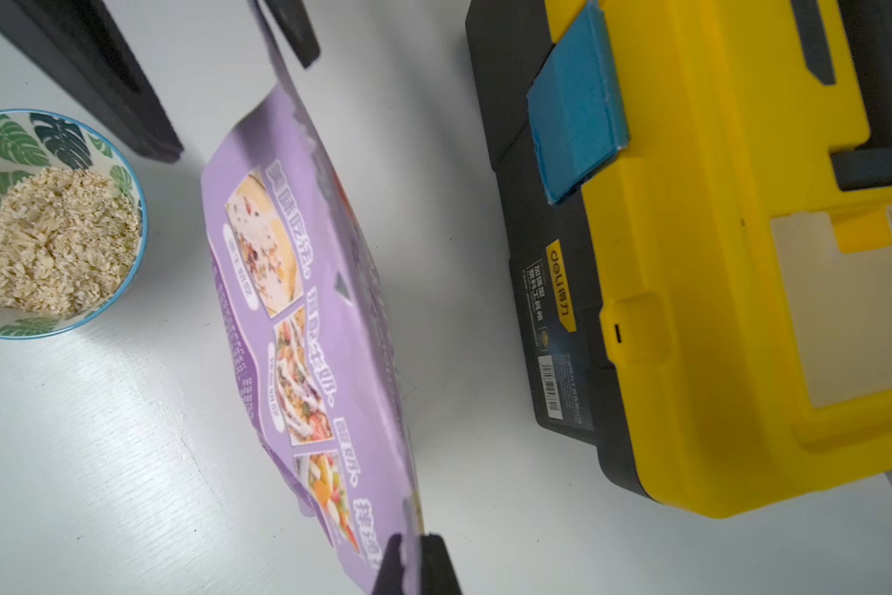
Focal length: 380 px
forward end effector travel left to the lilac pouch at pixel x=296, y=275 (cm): 4.6
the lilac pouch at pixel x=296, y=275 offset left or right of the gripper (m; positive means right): -0.036
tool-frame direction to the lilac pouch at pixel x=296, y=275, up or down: up
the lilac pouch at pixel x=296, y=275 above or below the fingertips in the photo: above
